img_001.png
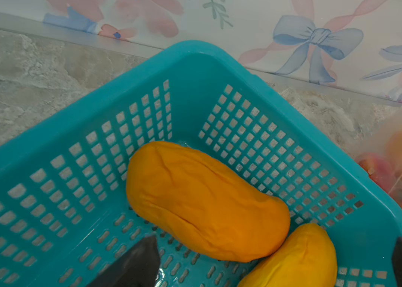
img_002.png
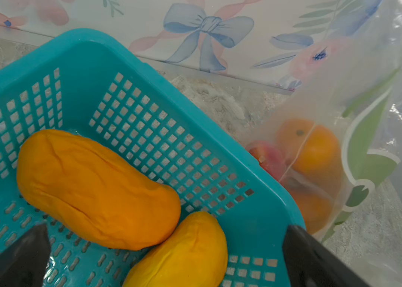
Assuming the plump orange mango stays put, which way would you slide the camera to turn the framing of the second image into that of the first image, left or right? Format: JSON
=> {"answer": "left"}
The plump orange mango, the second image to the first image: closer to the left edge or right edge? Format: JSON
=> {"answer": "right edge"}
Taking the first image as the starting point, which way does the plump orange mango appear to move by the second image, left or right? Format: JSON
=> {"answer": "left"}
